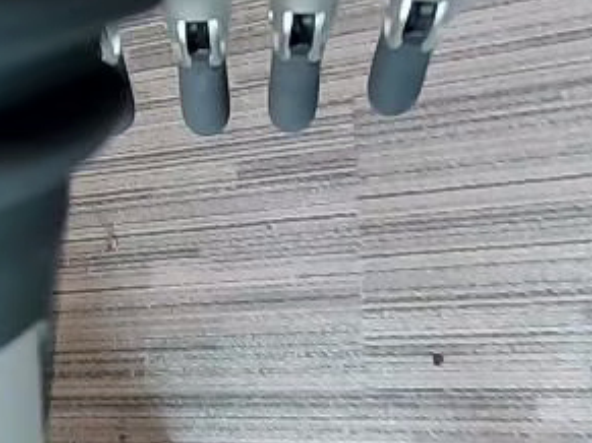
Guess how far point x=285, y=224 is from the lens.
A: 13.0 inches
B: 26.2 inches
B

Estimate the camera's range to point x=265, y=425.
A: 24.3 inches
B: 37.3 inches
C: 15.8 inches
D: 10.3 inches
A

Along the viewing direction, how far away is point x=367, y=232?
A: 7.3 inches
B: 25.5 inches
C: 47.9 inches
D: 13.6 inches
B

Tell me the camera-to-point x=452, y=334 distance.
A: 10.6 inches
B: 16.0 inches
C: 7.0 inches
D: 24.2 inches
D

